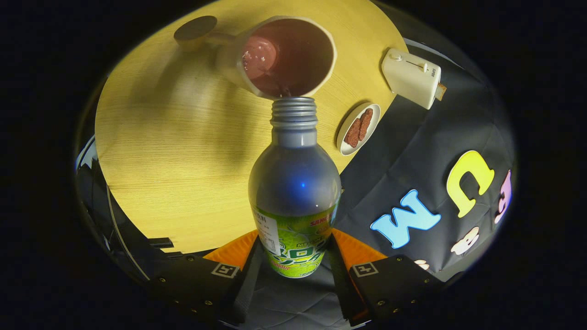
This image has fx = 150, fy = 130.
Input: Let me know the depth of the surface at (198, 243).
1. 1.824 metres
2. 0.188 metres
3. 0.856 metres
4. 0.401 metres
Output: 4
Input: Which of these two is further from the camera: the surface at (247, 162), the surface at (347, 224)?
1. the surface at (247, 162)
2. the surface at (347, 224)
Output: 2
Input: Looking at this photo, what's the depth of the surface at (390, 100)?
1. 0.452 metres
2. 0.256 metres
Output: 1
